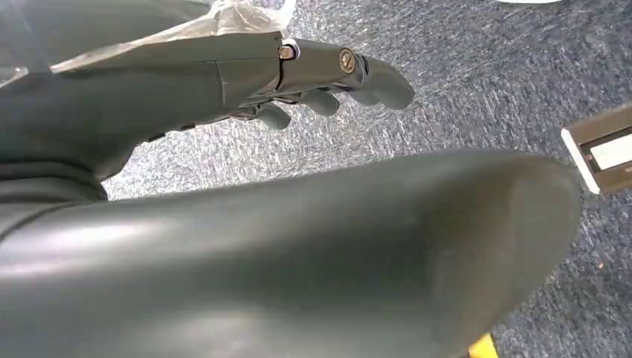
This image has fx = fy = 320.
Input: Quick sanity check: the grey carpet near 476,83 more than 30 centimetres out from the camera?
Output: yes
